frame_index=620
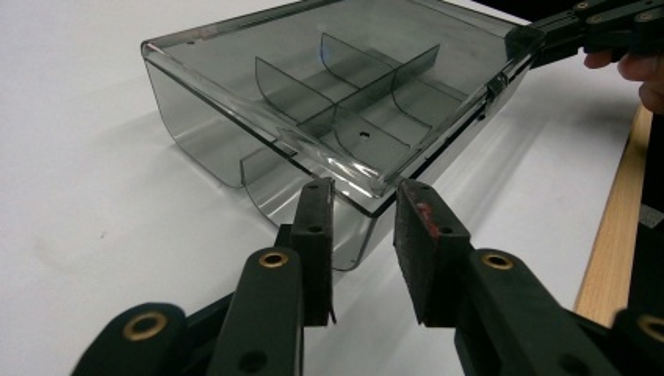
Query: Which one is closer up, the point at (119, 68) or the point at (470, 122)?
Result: the point at (470, 122)
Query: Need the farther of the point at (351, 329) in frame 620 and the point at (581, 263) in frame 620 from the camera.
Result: the point at (581, 263) in frame 620
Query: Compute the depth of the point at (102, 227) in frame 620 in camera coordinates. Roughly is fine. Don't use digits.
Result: one hundred thirty-nine millimetres
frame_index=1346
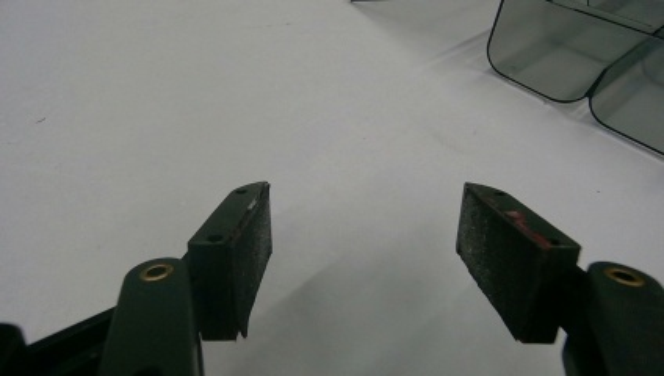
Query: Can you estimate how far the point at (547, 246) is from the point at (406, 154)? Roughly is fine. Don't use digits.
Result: one hundred one millimetres
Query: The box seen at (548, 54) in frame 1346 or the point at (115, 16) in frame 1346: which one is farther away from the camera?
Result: the point at (115, 16) in frame 1346
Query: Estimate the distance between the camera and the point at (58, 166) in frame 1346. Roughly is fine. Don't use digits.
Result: one hundred fifty-nine millimetres
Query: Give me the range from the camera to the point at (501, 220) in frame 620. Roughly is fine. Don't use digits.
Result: one hundred seventy-four millimetres
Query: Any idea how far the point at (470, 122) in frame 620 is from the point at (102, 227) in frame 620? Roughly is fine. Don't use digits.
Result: one hundred sixty-one millimetres
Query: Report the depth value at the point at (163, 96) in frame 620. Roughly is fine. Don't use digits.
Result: one hundred fifty-two millimetres
